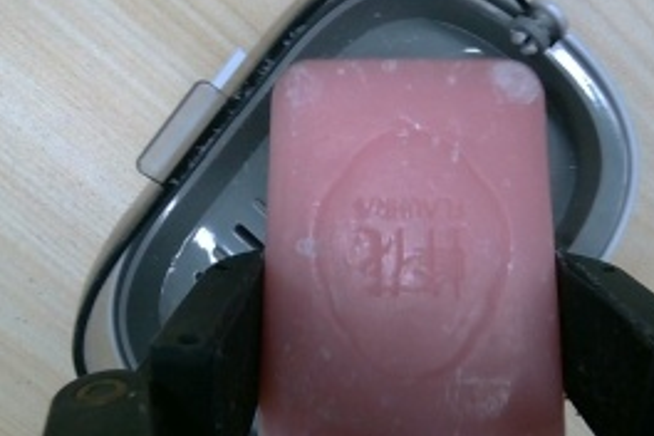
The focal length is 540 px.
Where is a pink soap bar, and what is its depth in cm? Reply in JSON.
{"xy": [409, 377], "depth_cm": 8.6}
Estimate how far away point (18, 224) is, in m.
0.163
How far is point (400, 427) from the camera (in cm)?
8.6
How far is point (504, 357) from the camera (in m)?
0.086
